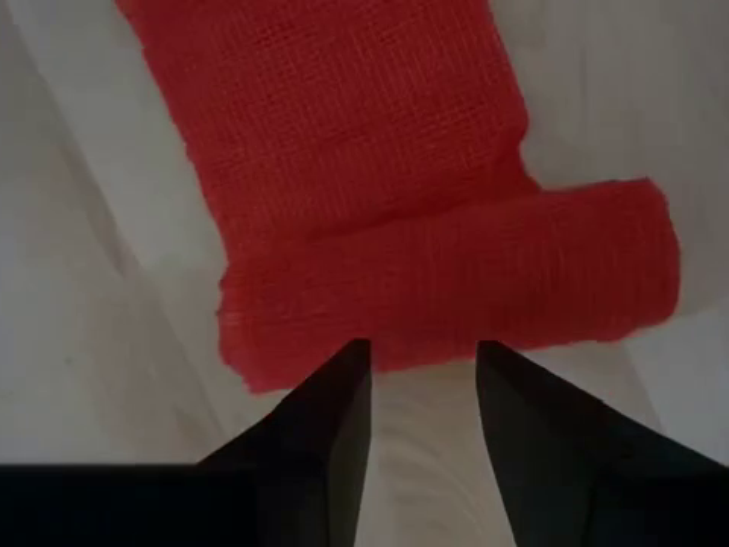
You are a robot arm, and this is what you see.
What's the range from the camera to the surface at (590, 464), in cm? 6.0 centimetres
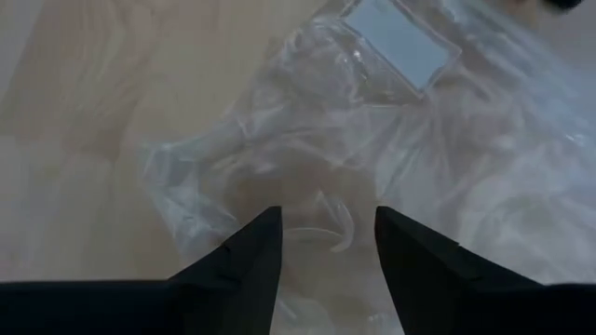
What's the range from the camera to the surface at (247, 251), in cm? 7.2 centimetres
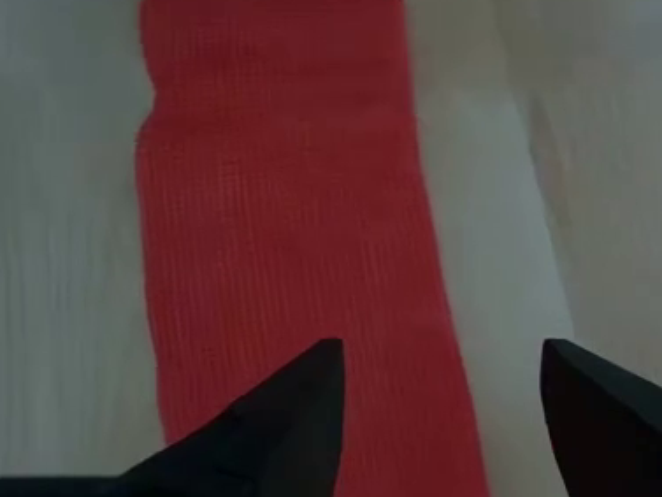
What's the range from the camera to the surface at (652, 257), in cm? 18.1 centimetres
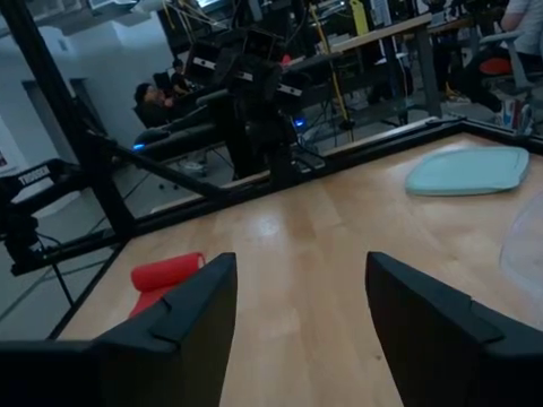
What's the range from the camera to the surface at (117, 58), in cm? 441.4 centimetres
